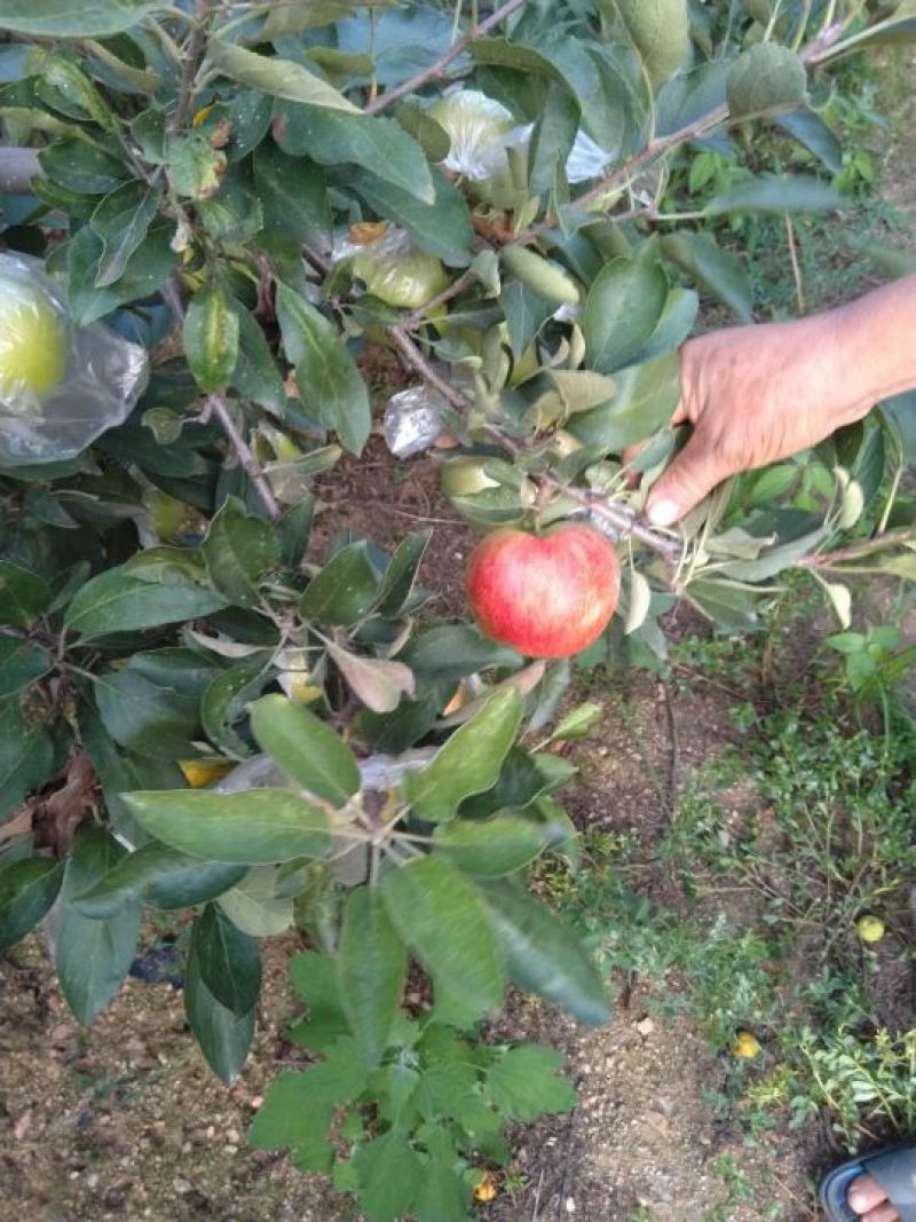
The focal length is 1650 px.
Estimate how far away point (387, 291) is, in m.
0.882
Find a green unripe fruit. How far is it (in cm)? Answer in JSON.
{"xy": [401, 276], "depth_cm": 87.9}
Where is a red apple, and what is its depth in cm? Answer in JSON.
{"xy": [544, 588], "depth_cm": 85.1}
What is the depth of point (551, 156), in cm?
80.3
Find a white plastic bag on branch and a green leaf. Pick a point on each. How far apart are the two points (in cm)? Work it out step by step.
White plastic bag on branch: at (496, 140), depth ≈ 85.0 cm
Green leaf: at (234, 824), depth ≈ 67.8 cm
Difference across the image ≈ 34.9 cm
Depth difference = 85.0 − 67.8 = 17.2 cm
Straight-line distance = √(difference across the image² + depth difference²) = √(34.9² + 17.2²) = 38.9 cm
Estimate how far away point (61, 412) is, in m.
0.908
